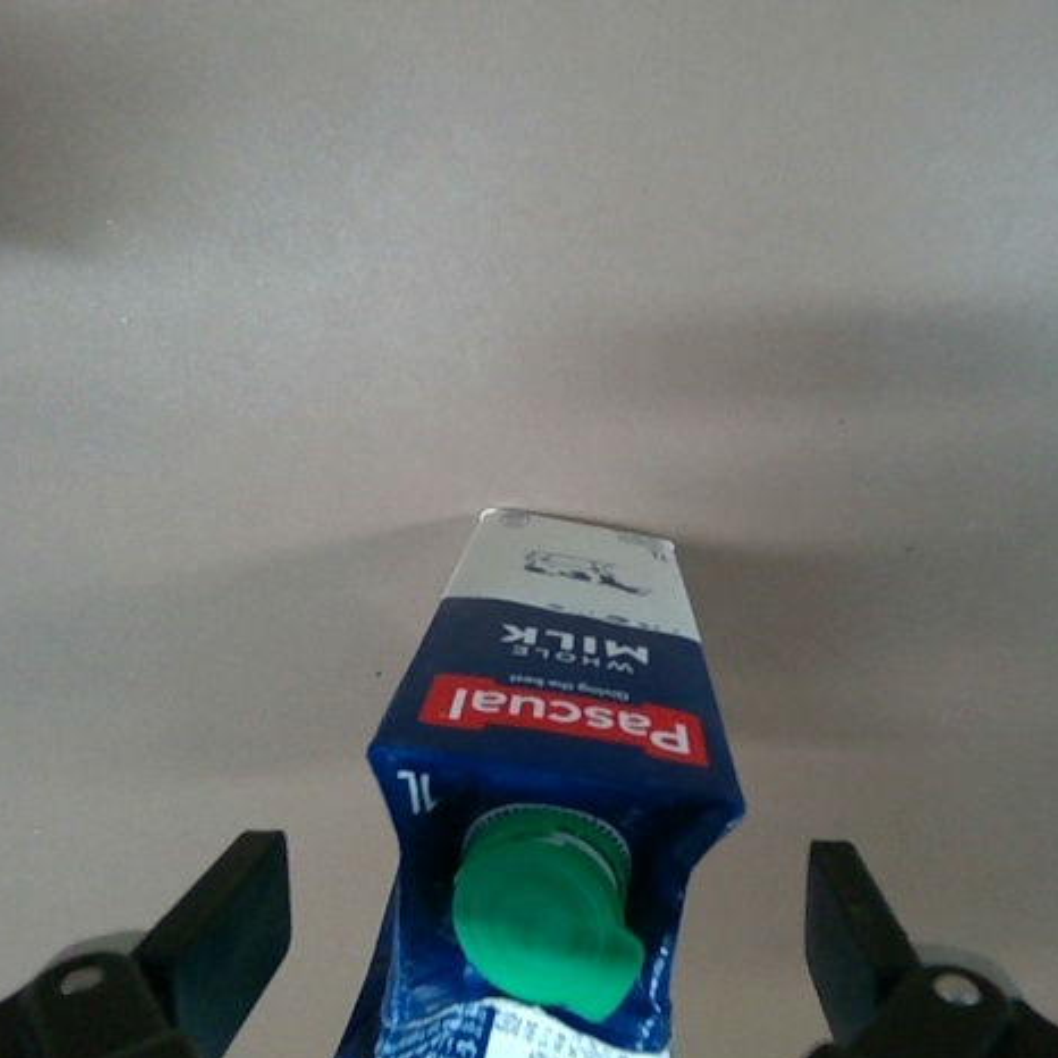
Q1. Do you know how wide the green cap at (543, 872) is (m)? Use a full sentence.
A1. The span of the green cap at (543, 872) from edge to edge is 0.030 m.

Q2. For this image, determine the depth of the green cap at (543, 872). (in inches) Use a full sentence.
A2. The green cap at (543, 872) has a depth from the camera of 5.8 in.

